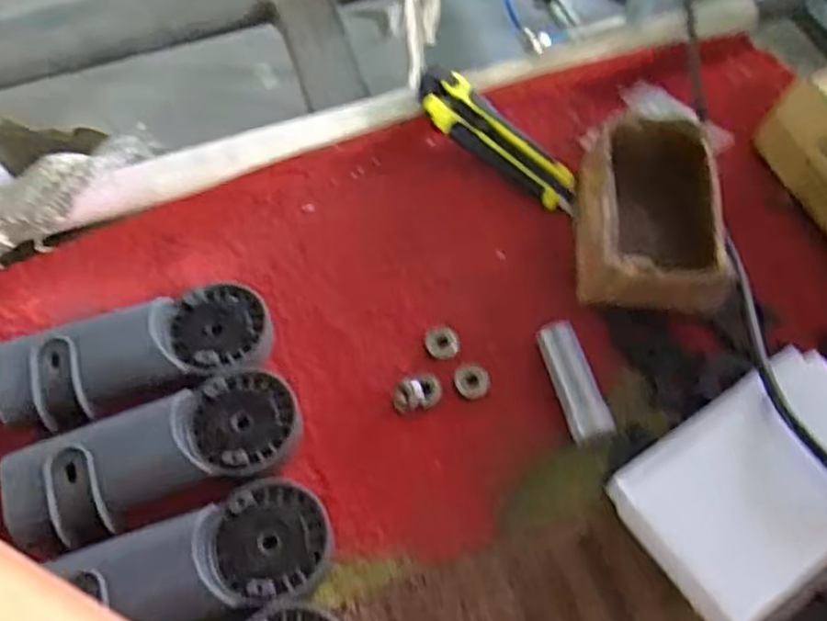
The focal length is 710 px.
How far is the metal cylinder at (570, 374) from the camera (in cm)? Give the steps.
Opposite edges: (552, 322), (595, 438)
True size parallel to the image plane: about 7.7 cm
Size in pixels = sqrt((595 - 552)^2 + (438 - 322)^2) = 124 px
Depth = focal length * true size / size in pixels = 710 * 7.7 / 124 = 44.1 cm
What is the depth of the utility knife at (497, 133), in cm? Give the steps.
Opposite edges: (421, 77), (572, 210)
True size parallel to the image plane: about 14.9 cm
Size in pixels = sqrt((572 - 421)^2 + (210 - 77)^2) = 201 px
Depth = focal length * true size / size in pixels = 710 * 14.9 / 201 = 52.6 cm
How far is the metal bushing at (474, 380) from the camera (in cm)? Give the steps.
Opposite edges: (453, 381), (490, 381)
True size parallel to the image plane: about 2.4 cm
Size in pixels = 490 - 453 = 37 px
Depth = focal length * true size / size in pixels = 710 * 2.4 / 37 = 46.1 cm
